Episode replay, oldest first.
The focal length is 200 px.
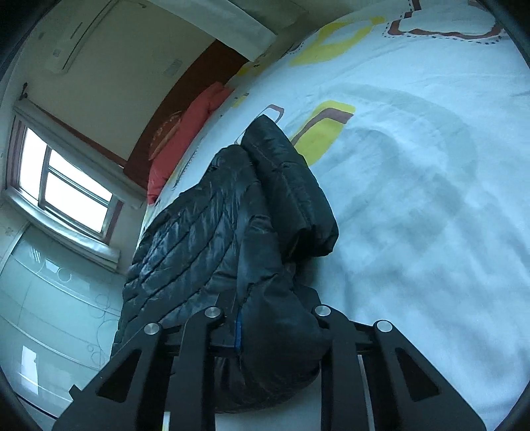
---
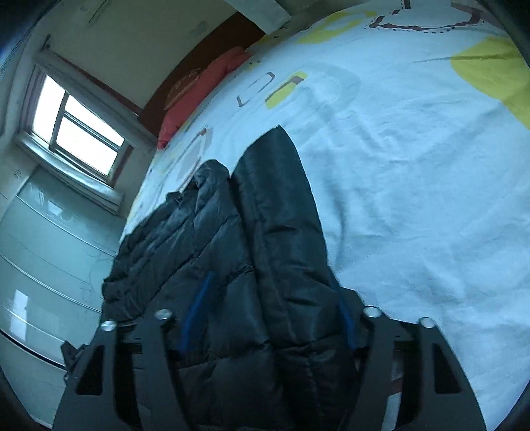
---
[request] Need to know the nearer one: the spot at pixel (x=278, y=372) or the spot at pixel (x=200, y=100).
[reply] The spot at pixel (x=278, y=372).
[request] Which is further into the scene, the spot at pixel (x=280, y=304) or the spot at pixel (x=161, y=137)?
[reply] The spot at pixel (x=161, y=137).
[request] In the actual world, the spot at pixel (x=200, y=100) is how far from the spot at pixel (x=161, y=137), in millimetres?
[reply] 410 millimeters.
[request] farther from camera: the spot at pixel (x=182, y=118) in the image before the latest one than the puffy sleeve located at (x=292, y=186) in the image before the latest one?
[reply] Yes.
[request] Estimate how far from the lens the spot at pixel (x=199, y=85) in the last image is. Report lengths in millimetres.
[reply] 1002 millimeters.
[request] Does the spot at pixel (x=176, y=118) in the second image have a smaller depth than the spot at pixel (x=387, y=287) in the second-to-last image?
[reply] No.
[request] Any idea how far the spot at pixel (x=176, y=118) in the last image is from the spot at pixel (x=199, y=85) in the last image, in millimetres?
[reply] 258 millimeters.
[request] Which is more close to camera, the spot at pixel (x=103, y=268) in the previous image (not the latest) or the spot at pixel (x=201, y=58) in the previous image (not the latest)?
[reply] The spot at pixel (x=201, y=58) in the previous image (not the latest).
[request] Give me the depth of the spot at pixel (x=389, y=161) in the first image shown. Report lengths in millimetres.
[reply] 117 millimeters.
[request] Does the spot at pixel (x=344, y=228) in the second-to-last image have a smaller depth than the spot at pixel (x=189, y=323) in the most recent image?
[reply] No.
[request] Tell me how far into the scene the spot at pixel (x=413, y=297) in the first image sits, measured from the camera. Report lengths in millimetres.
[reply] 76 millimeters.
